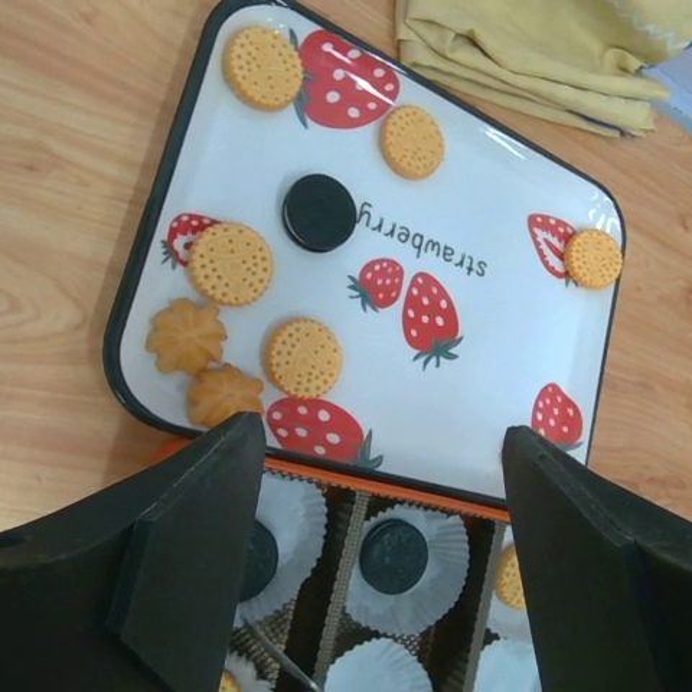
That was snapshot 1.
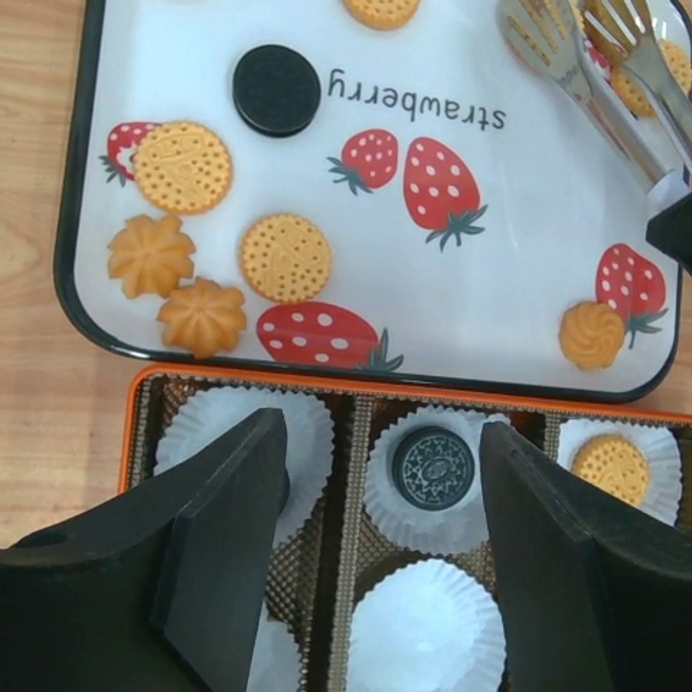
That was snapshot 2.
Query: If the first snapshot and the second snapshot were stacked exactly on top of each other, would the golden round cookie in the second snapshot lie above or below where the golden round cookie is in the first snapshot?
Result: Above.
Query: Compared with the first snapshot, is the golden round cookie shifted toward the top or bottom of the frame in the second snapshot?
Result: Top.
